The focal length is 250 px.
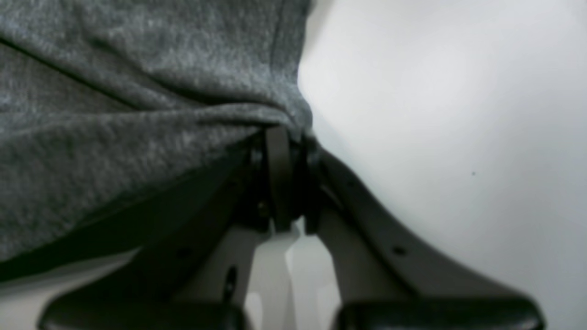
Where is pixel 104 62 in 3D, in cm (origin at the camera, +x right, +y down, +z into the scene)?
(-10.1, -5.5, 13.2)

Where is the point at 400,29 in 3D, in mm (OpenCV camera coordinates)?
(80, -102, 189)

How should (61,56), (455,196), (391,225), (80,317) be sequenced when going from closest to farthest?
(80,317) → (391,225) → (61,56) → (455,196)

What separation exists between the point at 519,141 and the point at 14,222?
30.3cm

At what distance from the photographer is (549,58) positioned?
20.4 cm

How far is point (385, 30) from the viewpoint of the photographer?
0.187 meters

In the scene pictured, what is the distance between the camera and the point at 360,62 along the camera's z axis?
0.582 ft

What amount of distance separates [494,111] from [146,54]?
0.763 ft

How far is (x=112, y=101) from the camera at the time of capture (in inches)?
5.19

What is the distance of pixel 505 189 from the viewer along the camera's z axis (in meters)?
0.171

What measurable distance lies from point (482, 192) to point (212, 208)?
0.585 ft

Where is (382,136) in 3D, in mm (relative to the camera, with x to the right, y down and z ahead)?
(59, -19, 167)

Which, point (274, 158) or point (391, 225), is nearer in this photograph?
point (391, 225)

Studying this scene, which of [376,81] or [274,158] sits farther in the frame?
[376,81]

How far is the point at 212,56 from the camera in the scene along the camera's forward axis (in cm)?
13.9

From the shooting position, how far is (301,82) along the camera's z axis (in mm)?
167

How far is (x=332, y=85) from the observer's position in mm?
171

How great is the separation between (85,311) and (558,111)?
292mm

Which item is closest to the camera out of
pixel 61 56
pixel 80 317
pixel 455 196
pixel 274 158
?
pixel 80 317

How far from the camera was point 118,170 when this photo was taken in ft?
0.388

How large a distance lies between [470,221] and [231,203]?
0.529 feet

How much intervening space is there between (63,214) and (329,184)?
0.125 meters

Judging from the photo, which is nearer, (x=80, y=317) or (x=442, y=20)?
(x=80, y=317)
